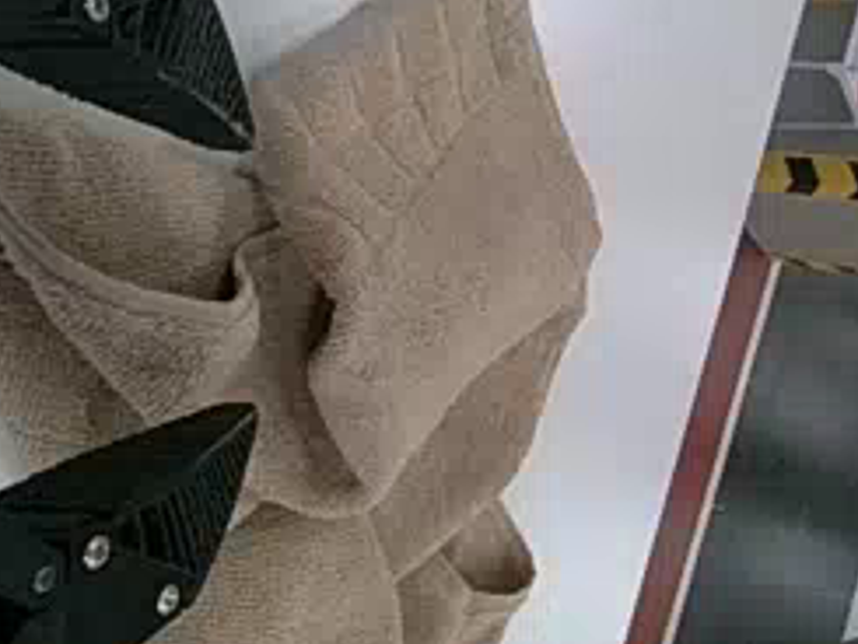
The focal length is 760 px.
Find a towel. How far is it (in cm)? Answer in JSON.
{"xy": [155, 253], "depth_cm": 23.0}
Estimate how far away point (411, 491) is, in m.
0.342
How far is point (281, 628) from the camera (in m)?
0.275
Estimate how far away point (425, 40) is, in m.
0.308
